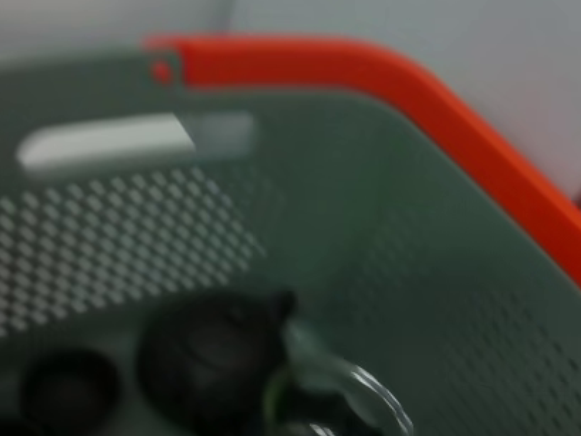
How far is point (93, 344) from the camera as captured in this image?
46.4cm

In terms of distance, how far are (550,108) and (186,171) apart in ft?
0.569

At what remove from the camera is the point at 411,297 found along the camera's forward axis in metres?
0.444

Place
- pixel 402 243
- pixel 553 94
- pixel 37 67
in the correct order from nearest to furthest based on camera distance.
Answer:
pixel 37 67
pixel 553 94
pixel 402 243

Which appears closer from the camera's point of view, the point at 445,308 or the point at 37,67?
the point at 37,67

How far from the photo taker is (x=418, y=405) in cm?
45.3

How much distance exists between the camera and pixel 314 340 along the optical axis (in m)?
0.514

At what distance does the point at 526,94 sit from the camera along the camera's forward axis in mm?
400

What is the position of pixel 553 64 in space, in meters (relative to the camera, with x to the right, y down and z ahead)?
(0.120, -0.070, 0.384)

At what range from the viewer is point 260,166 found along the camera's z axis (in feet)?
1.422

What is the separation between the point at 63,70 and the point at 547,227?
0.688ft

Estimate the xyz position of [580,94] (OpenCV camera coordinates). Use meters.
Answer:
(0.128, -0.055, 0.372)

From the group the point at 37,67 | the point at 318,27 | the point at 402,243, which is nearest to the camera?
the point at 37,67

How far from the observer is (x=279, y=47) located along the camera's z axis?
0.393m

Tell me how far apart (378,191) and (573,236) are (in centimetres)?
11.9

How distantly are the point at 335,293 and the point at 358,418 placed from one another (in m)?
0.107

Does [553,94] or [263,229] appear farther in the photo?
[263,229]

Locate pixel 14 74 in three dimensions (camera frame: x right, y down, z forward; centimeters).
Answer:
(-10.3, -5.4, 33.1)

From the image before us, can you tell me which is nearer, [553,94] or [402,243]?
[553,94]

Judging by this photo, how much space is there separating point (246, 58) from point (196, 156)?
56 millimetres

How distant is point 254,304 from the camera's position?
46.5 centimetres

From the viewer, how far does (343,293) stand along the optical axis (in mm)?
490

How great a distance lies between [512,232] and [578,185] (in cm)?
3.6
